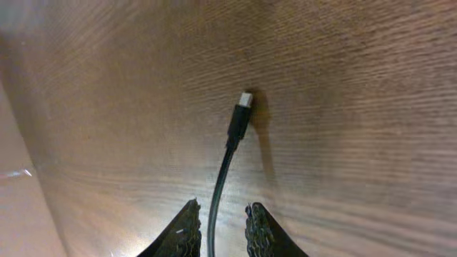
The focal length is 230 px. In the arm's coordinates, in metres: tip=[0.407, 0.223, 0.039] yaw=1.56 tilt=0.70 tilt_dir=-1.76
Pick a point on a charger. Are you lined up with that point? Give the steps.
Charger: at (237, 125)
Where the gripper would land if lowered straight down: (280, 169)
Gap right in the picture ≈ -0.021 m
Gap up in the picture ≈ 0.025 m
Picture right, in the arm's axes = (cos(yaw), sin(yaw)) = (cos(1.56), sin(1.56)) = (0.011, 1.000)
Picture up, in the arm's axes = (-sin(yaw), cos(yaw)) = (-1.000, 0.011)
Move = gap right · picture right + gap up · picture up = -0.021 · (0.011, 1.000) + 0.025 · (-1.000, 0.011) = (-0.025, -0.021) m
Goal = tip + move = (0.407, 0.223) + (-0.025, -0.021) = (0.382, 0.202) m
Length of the move = √((-0.025)² + (-0.021)²) = 0.033 m
Lined up (within 0.02 m)? 0.033 ≥ 0.02, so no
